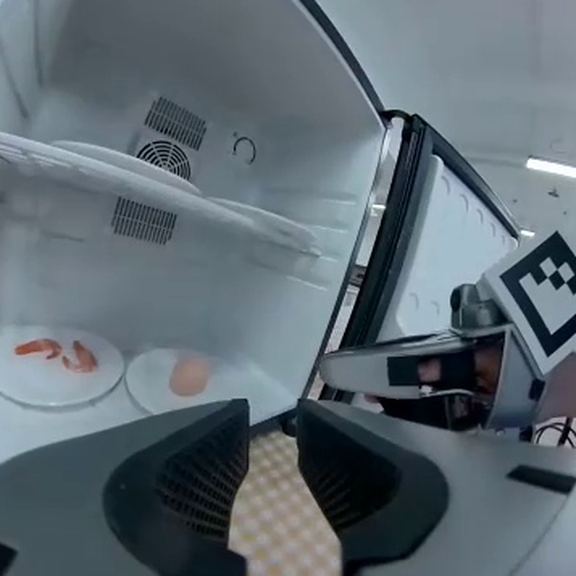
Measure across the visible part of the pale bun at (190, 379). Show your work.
Physical size ≈ 4.6 cm
Edges: (190, 355), (190, 396)
Size in the image = 396 − 355 = 41 px
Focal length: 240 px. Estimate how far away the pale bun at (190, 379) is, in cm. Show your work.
Depth = focal length × physical size / size in the image = 240 × 4.6 / 41 = 26.9 cm
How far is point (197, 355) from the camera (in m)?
0.35
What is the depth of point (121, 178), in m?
0.14
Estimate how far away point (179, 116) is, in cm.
29.5
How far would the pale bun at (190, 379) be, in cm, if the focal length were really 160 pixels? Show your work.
Depth = focal length × physical size / size in the image = 160 × 4.6 / 41 = 18.0 cm
